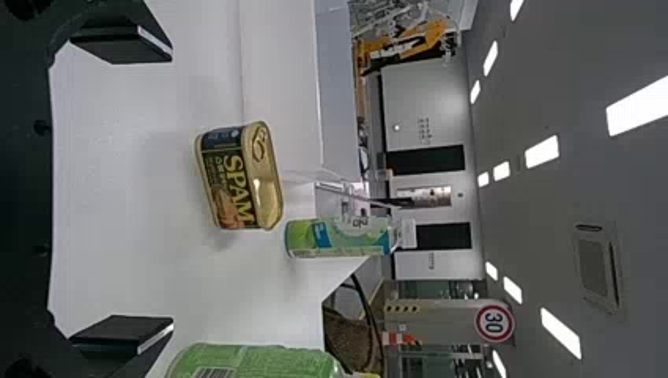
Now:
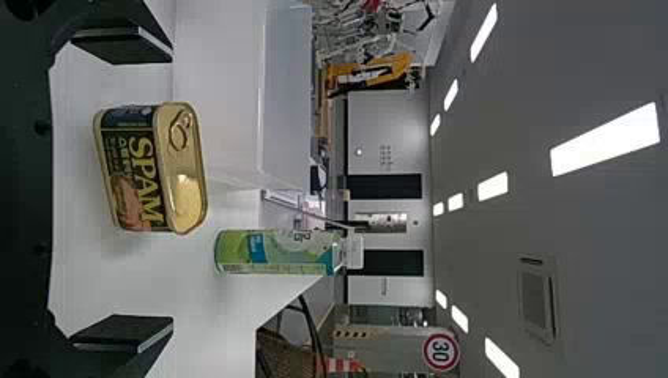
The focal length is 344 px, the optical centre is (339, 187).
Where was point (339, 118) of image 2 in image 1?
[374, 96]
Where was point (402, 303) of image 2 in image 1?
[451, 276]
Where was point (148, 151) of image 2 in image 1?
[239, 166]
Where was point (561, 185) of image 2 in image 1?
[619, 145]
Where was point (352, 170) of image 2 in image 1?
[390, 147]
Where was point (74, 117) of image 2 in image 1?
[183, 144]
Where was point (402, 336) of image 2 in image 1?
[453, 308]
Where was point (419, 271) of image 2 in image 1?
[467, 244]
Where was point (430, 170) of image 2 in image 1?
[473, 140]
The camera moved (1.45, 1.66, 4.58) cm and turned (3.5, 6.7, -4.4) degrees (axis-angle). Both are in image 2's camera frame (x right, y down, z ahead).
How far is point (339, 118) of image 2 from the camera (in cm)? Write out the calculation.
Same point in image 1: (374, 96)
Lens distortion: small
Corrected for the turn = (374, 96) rotated by (-3.5, -6.7, 4.4) degrees = (339, 120)
Shift in y = 120 − 118 = 2 px, too small to triangulate
Estimated depth ≈ 806.3 cm
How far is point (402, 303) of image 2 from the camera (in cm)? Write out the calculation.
Same point in image 1: (451, 276)
Lens distortion: small
Corrected for the turn = (451, 276) rotated by (-3.5, -6.7, 4.4) degrees = (402, 303)
Shift in x = 402 − 402 = 0 px, too small to triangulate
Estimated depth ≈ 807.1 cm
